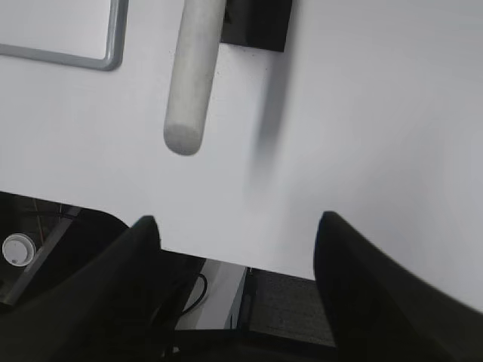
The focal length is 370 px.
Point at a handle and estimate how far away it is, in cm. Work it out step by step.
Position in the image: (201, 20)
Edges: (172, 72), (212, 79)
Size in the image = sqrt((212 - 172)**2 + (79 - 72)**2) = 41 px
Physical size ~ 1.9 cm
Distance = focal length * physical size / size in the image = 370 * 1.9 / 41 = 17.1 cm
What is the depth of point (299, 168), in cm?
31.9
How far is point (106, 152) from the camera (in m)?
0.330
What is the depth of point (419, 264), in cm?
32.4
